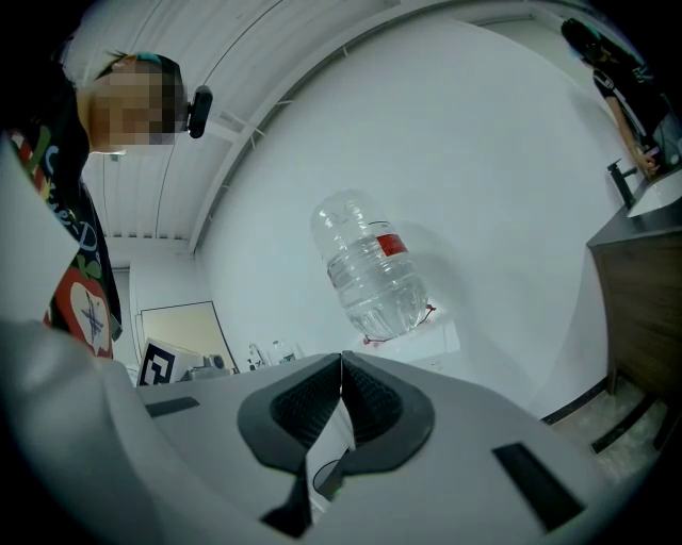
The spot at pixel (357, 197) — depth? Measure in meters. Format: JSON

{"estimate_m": 0.435}

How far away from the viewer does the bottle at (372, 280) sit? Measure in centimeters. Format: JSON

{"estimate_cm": 37.3}

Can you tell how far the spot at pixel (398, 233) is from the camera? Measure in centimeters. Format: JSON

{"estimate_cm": 62.1}

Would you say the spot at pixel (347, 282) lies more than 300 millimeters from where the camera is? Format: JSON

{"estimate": true}

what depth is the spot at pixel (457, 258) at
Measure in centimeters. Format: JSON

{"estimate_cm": 50.6}

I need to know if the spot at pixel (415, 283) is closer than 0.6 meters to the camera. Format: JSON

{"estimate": true}

